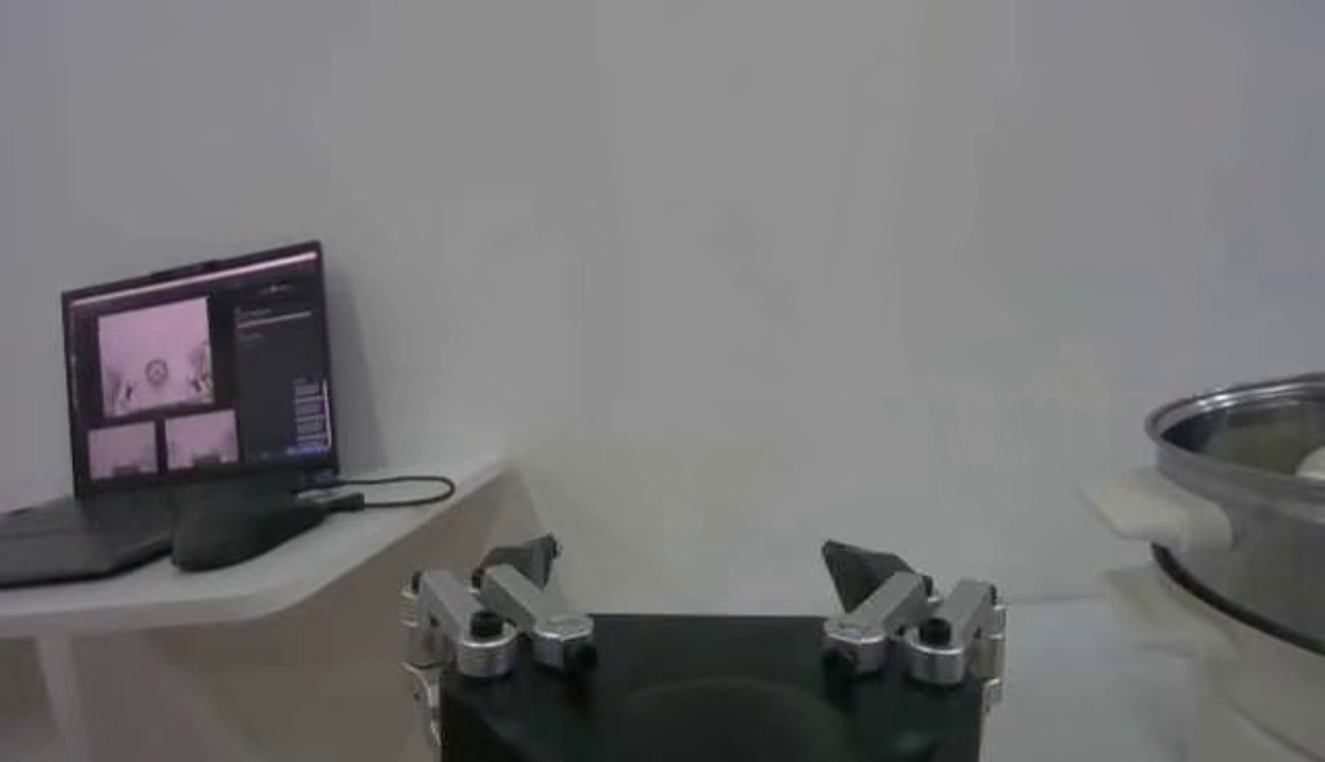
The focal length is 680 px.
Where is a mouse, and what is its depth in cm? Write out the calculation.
Position in the image: (222, 535)
Opposite edges: (244, 507), (253, 556)
Size in the image = sqrt((253 - 244)^2 + (556 - 507)^2) = 50 px
Actual size: about 3.6 cm
Depth = focal length * actual size / size in the image = 680 * 3.6 / 50 = 49.0 cm
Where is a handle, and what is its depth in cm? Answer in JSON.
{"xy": [1147, 508], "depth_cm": 34.0}
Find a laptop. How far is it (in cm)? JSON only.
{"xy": [195, 342], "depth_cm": 72.3}
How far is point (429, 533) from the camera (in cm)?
74.0
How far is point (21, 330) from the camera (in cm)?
80.5
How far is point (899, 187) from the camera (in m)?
0.639
